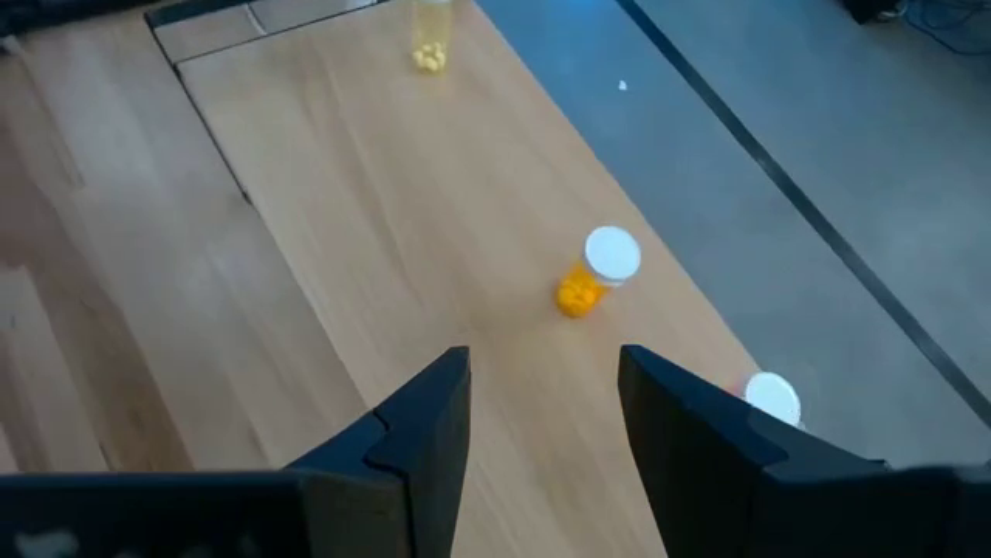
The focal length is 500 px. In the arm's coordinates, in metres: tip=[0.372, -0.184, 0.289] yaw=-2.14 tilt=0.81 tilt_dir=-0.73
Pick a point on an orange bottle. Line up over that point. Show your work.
Orange bottle: pixel (593, 275)
Where the gripper would land: (475, 446)
Error right in the image: about 0.045 m
Error up in the image: about 0.068 m
Image right, in the arm's axes = (cos(yaw), sin(yaw)) = (cos(-2.14), sin(-2.14)) = (-0.539, -0.842)
Image up, in the arm's axes = (-sin(yaw), cos(yaw)) = (0.842, -0.539)
Move = error right * image right + error up * image up = 0.045 * (-0.539, -0.842) + 0.068 * (0.842, -0.539) = (0.033, -0.075) m
Target = tip + move = (0.372, -0.184) + (0.033, -0.075) = (0.405, -0.259) m
Length of the move = sqrt(0.033^2 + (-0.075)^2) = 0.082 m
Already lined up (within 0.02 m)? 0.082 >= 0.02, so no
